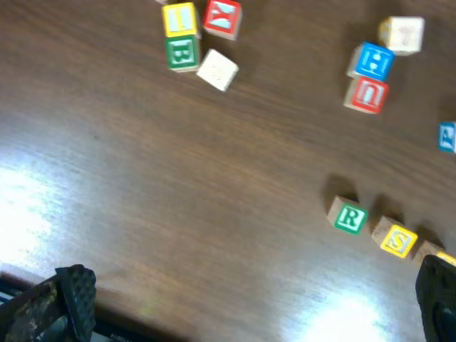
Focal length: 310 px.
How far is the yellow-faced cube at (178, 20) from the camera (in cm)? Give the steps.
Real size: about 3.3 cm
Edge pixels: (164, 21), (197, 19)
Size in the image = sqrt((197 - 164)^2 + (21 - 19)^2) = 33 px
Depth = focal length * real size / size in the image = 310 * 3.3 / 33 = 31.0 cm
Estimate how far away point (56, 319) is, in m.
0.08
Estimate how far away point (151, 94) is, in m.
0.35
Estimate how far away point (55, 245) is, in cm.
39.3
